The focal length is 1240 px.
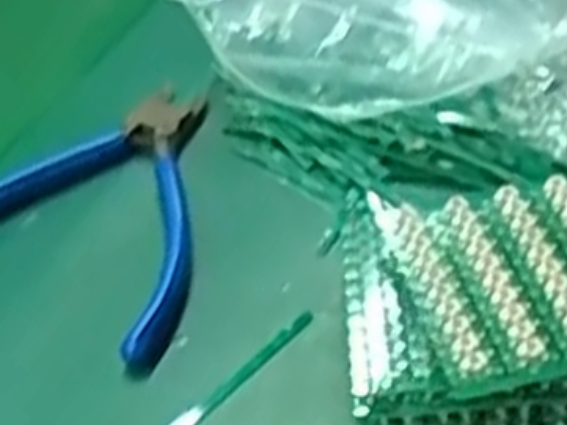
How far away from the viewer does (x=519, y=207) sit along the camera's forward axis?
409 millimetres

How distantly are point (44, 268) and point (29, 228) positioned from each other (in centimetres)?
2.3

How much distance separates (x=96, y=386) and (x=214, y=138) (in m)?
0.13

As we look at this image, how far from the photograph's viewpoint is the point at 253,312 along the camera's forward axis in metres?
0.44

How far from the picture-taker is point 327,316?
1.400 ft

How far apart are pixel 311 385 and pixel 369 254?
1.84 inches

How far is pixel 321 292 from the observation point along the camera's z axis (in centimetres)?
43.6

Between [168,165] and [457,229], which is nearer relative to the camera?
[457,229]

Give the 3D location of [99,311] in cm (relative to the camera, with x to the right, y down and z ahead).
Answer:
(-6.4, 3.5, 43.9)

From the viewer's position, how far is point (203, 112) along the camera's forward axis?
51.6 cm

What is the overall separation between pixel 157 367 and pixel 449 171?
0.14 metres

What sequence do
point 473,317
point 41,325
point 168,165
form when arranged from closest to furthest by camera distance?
point 473,317 → point 41,325 → point 168,165

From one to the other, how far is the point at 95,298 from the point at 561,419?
0.17 metres

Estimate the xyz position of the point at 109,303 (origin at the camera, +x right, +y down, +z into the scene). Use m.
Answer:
(-0.061, 0.032, 0.440)

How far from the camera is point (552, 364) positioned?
1.175 ft

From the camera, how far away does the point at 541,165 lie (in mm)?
467

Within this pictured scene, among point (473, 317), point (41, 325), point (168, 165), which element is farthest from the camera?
point (168, 165)

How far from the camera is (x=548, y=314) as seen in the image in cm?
37.1

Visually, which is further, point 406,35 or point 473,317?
point 406,35

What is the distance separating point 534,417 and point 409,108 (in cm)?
15.1

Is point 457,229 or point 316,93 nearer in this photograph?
point 457,229

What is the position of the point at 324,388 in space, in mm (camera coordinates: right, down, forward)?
(13, 57, 399)

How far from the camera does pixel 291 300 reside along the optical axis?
437 millimetres
